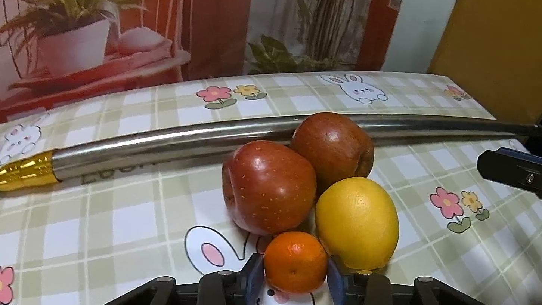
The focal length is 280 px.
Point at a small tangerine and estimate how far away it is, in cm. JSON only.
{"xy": [295, 262], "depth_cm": 13.7}
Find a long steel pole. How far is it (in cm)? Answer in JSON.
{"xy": [187, 144], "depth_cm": 21.0}
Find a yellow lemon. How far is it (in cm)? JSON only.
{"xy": [357, 221], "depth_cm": 15.5}
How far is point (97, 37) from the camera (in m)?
0.321
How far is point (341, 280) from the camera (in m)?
0.111
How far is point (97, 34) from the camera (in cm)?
31.7
